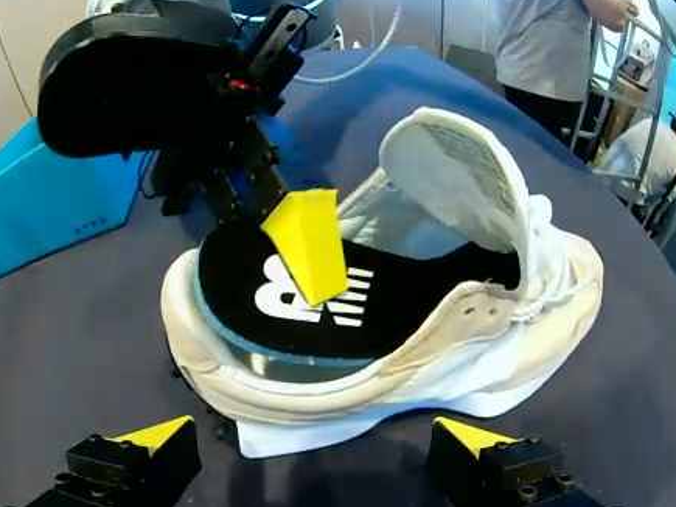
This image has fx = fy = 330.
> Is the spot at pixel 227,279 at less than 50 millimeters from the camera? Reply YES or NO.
NO
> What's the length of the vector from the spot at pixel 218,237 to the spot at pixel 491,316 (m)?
0.108 meters
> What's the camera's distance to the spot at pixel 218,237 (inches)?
4.7 inches
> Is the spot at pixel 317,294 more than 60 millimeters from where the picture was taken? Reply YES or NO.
YES
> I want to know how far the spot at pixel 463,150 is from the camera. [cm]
10.7 centimeters
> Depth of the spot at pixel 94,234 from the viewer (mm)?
319 millimeters
